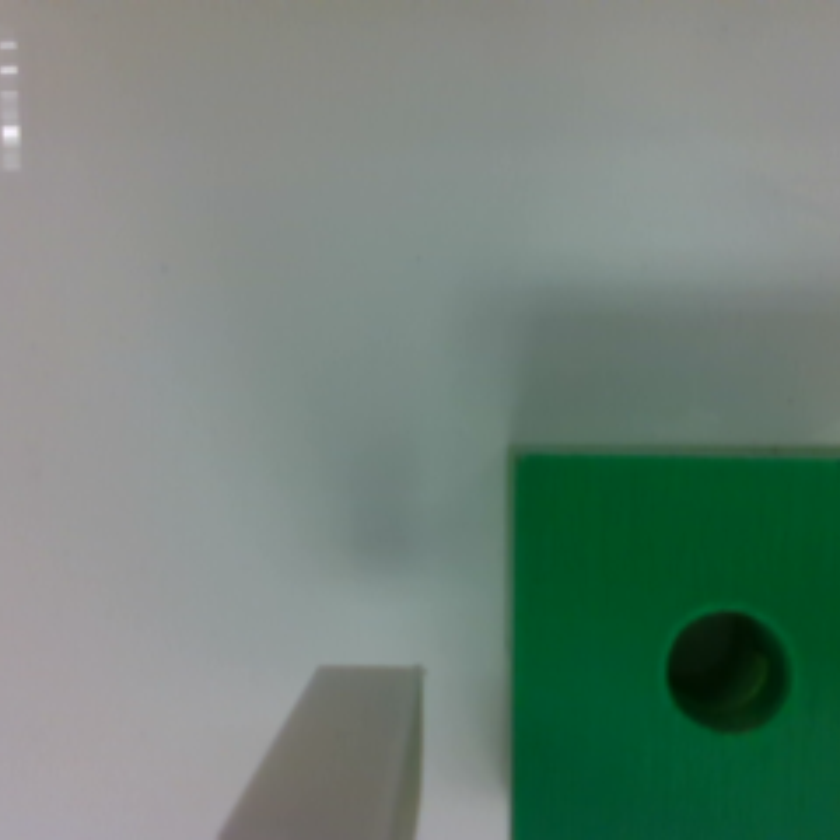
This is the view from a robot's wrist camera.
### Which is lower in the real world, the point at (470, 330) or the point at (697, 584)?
point at (470, 330)

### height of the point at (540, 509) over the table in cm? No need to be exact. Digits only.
3

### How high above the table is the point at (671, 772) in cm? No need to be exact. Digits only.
3

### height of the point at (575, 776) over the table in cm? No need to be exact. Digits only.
3

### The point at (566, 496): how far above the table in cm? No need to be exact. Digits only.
3

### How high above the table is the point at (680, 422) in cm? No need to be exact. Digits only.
0

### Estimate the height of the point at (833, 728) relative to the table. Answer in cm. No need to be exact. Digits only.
3

